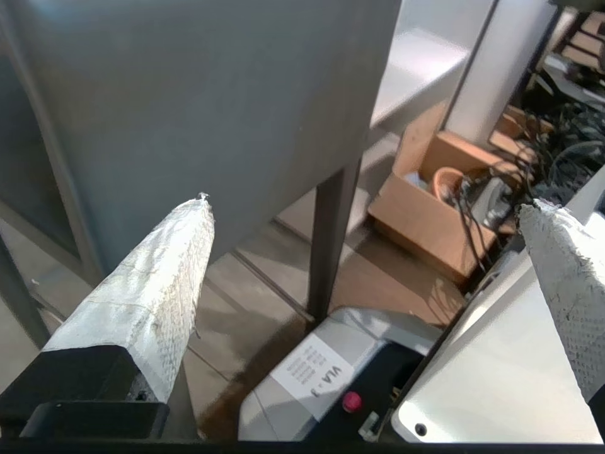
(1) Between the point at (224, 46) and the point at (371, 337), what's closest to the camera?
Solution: the point at (224, 46)
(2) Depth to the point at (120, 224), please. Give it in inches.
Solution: 10.7 inches
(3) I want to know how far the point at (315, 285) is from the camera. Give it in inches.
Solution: 30.6 inches
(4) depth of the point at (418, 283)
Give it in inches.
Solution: 44.6 inches
